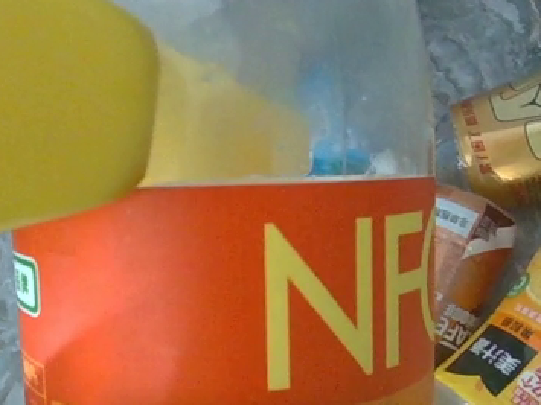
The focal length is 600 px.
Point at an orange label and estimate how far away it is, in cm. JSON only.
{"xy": [226, 340], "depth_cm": 5.6}
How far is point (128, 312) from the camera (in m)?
0.058
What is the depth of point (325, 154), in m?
0.064
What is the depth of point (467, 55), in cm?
40.4
